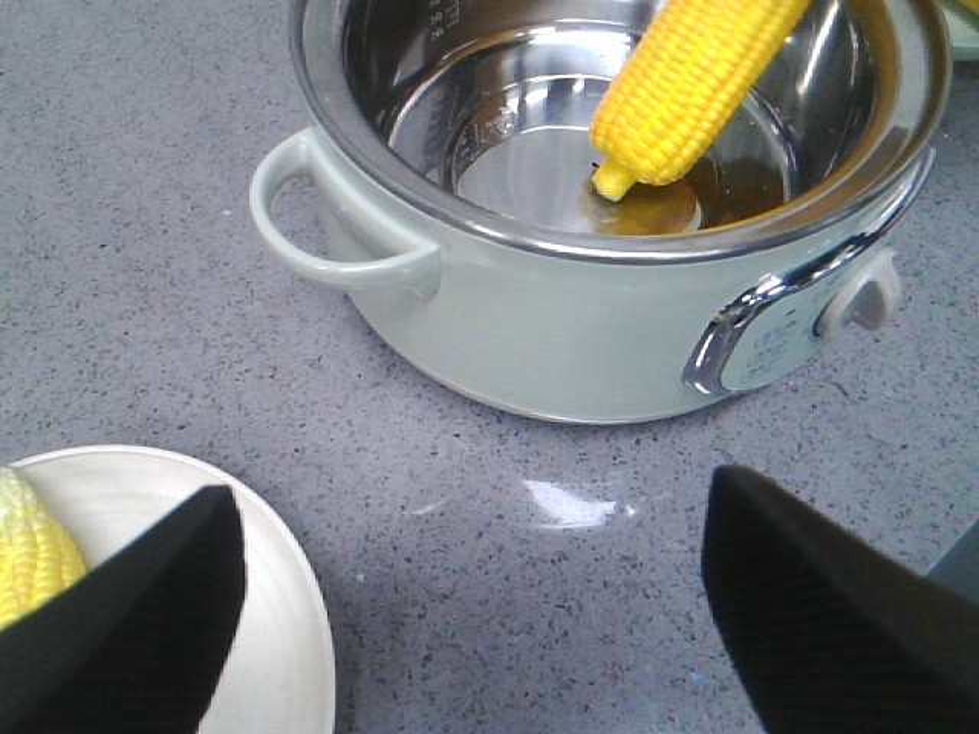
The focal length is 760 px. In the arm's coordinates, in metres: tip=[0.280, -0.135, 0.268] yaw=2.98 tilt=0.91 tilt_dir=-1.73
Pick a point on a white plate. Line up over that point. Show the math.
White plate: pixel (107, 493)
Where the gripper would land: (464, 677)
Error right in the picture ≈ -0.145 m
Error up in the picture ≈ 0.067 m
Picture right, in the arm's axes = (cos(yaw), sin(yaw)) = (cos(2.98), sin(2.98)) = (-0.987, 0.161)
Picture up, in the arm's axes = (-sin(yaw), cos(yaw)) = (-0.161, -0.987)
Move = error right × picture right + error up × picture up = -0.145 × (-0.987, 0.161) + 0.067 × (-0.161, -0.987) = (0.132, -0.089) m
Goal = tip + move = (0.280, -0.135) + (0.132, -0.089) = (0.412, -0.224) m
Length of the move = √(0.132² + (-0.089)²) = 0.159 m
Lined up to begin with (within 0.02 m)? 0.159 ≥ 0.02, so no
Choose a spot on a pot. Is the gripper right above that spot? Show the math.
Pot: pixel (559, 305)
Where the gripper would land: (464, 677)
Error right in the picture ≈ 0.029 m
Error up in the picture ≈ 0.098 m
Picture right, in the arm's axes = (cos(yaw), sin(yaw)) = (cos(2.98), sin(2.98)) = (-0.987, 0.161)
Picture up, in the arm's axes = (-sin(yaw), cos(yaw)) = (-0.161, -0.987)
Move = error right × picture right + error up × picture up = 0.029 × (-0.987, 0.161) + 0.098 × (-0.161, -0.987) = (-0.044, -0.092) m
Goal = tip + move = (0.280, -0.135) + (-0.044, -0.092) = (0.236, -0.227) m
Length of the move = √((-0.044)² + (-0.092)²) = 0.102 m
Lined up (within 0.02 m)? 0.102 ≥ 0.02, so no
